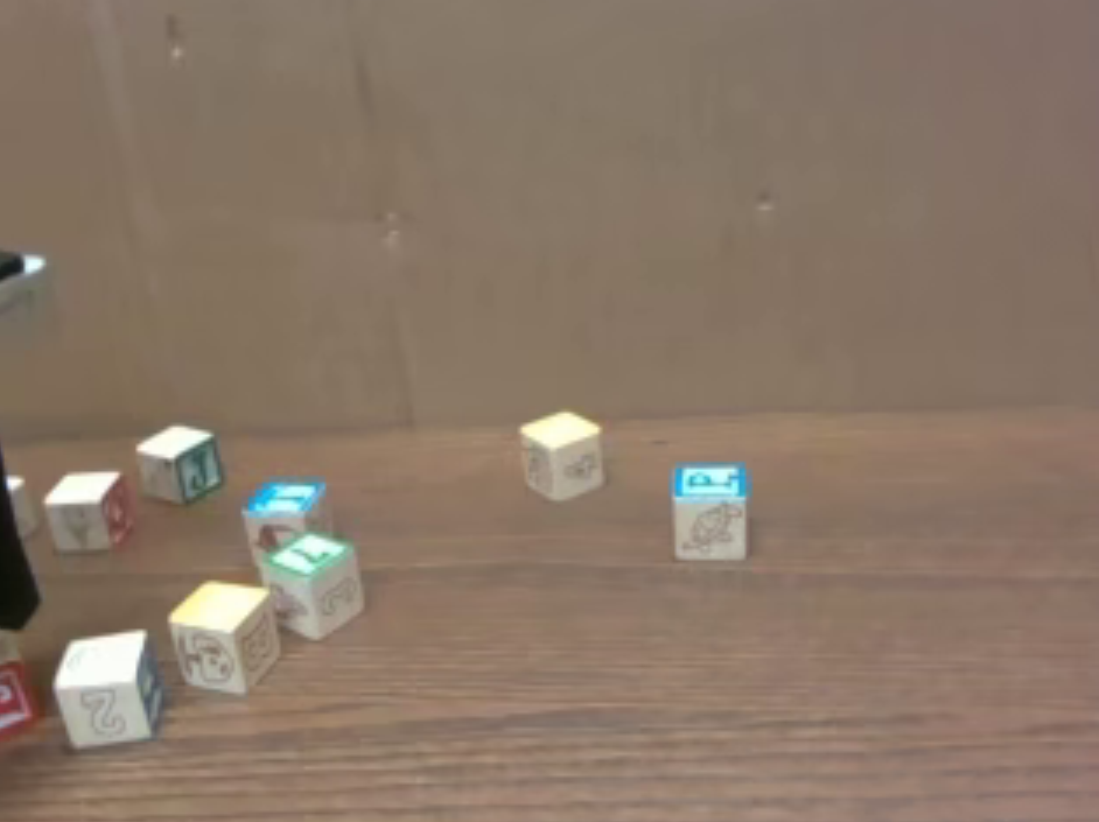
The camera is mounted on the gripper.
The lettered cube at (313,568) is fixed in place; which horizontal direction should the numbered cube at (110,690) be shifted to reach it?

Right.

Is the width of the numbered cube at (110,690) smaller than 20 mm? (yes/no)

No.

